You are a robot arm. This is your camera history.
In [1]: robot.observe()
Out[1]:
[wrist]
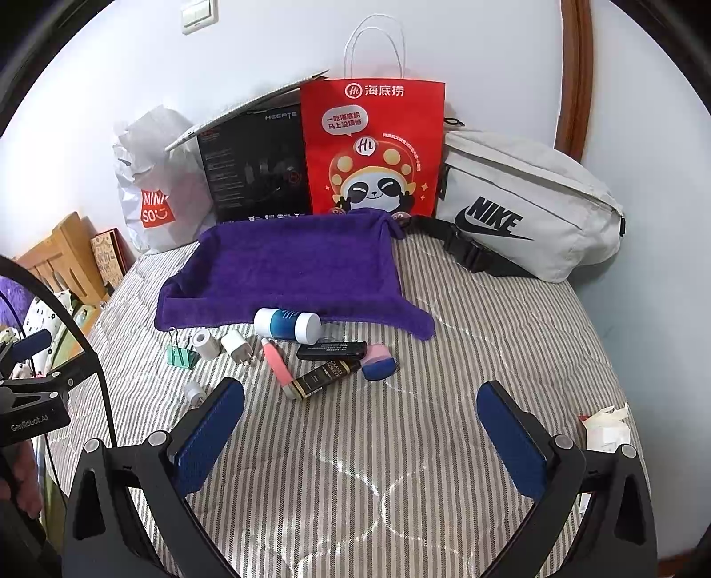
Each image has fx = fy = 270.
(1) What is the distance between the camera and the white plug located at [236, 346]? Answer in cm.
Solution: 28.9 cm
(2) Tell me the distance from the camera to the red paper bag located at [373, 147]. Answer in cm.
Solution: 39.8 cm
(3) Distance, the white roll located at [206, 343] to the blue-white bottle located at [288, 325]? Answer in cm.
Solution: 10.8 cm
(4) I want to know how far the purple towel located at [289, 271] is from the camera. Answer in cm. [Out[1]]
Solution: 40.8 cm
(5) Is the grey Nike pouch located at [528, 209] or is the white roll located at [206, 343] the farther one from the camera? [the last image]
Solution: the grey Nike pouch
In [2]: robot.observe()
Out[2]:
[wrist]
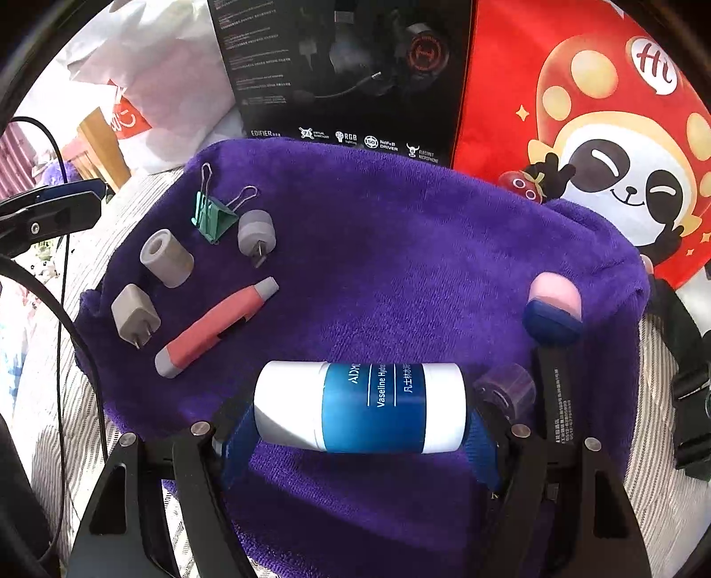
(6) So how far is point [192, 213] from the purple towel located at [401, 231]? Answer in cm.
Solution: 16.2 cm
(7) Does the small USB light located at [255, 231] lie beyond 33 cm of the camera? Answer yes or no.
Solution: no
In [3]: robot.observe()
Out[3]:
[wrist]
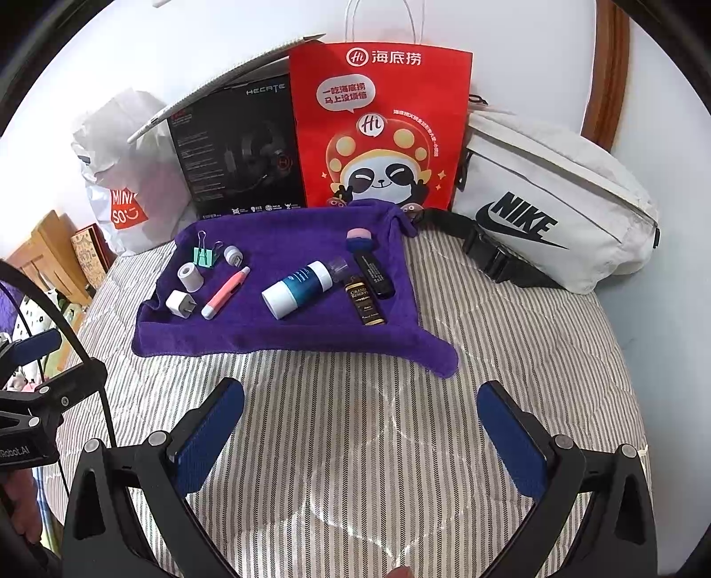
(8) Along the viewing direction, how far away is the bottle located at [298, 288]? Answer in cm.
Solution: 28.9 cm
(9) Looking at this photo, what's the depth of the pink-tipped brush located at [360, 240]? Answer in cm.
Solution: 35.6 cm
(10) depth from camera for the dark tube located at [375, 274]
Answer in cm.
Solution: 32.6 cm
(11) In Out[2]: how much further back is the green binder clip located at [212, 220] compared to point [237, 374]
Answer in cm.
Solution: 3.6 cm
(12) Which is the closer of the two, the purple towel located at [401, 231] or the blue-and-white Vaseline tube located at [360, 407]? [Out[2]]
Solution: the blue-and-white Vaseline tube
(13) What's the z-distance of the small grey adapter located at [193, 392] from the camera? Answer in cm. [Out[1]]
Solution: 24.8 cm
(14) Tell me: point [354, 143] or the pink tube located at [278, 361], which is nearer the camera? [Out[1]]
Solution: the pink tube located at [278, 361]
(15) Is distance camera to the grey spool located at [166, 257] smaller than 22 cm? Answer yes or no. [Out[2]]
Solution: yes
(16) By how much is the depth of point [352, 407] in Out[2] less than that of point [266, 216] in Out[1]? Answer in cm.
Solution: 42.5 cm
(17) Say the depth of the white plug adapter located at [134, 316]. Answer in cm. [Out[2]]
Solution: 12.4 cm
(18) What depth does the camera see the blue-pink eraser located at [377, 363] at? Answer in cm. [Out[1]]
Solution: 27.7 cm
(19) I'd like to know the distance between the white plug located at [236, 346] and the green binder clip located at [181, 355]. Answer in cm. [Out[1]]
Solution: 9.1 cm
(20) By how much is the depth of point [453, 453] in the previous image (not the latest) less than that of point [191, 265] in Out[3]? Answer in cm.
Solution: 21.9 cm
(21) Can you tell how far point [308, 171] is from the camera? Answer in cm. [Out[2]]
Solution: 17.2 cm
